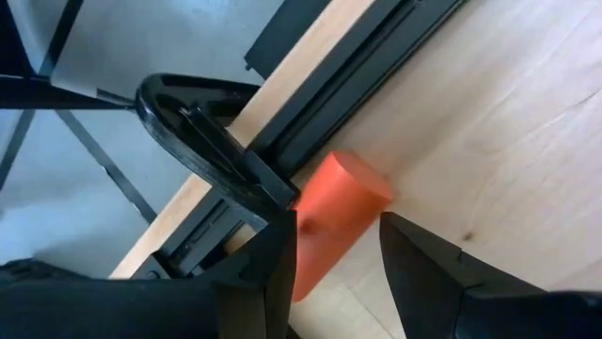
Tell me the distance from the camera to the spot at 465,213. Roughly is fine. Spell it out.
=> one hundred twenty-two millimetres
I'm trying to figure out if the spot at 38,202 or the orange block at 334,212 is closer to the camera. Which?
=> the orange block at 334,212
For this image, determine the depth of the dark frame rail at 376,47. Roughly is fine. Spell it out.
=> one hundred eleven millimetres
What distance separates the spot at 372,254 from the dark frame rail at 376,47? Roughly is fine. Spell it out.
=> eighty-eight millimetres
Work out how far the spot at 372,254 is from the camera's viewpoint. Roughly is fine. Spell it out.
=> one hundred thirty-nine millimetres
